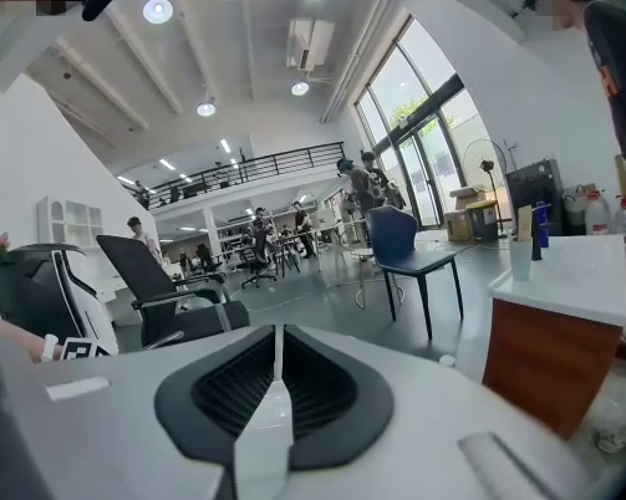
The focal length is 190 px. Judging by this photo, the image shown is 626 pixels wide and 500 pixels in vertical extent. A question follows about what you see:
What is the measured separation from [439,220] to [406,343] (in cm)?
381.7

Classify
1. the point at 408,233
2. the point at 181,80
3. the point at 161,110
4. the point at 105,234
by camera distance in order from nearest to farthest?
the point at 408,233 < the point at 105,234 < the point at 181,80 < the point at 161,110

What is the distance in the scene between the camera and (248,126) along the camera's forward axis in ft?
16.28

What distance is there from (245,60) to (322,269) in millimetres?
5608

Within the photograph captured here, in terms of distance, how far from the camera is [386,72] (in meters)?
3.37

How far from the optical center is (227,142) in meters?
5.15

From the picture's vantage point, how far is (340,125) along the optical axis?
549.1cm

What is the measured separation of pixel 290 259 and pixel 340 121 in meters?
4.82

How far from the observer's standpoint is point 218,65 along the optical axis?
124.65 inches

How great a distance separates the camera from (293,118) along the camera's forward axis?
529.7 centimetres

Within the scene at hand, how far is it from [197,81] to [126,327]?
617.0 centimetres

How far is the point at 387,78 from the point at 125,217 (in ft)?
21.05

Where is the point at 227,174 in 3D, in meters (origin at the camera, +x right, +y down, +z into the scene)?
(-2.667, -2.388, 5.239)

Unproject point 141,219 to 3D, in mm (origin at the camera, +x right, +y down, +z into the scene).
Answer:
(-3483, -578, 2849)

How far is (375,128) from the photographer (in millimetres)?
4630

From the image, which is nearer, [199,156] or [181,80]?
[181,80]

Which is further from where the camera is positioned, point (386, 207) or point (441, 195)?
point (441, 195)

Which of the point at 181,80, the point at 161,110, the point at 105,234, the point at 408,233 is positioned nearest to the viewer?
the point at 408,233

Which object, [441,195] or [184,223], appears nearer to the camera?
[441,195]

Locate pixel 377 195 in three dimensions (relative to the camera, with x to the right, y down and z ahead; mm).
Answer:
(787, -634, 2195)

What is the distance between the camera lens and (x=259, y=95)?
15.226 ft

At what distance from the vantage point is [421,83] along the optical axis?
9.081 feet

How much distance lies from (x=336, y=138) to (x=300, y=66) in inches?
114.39
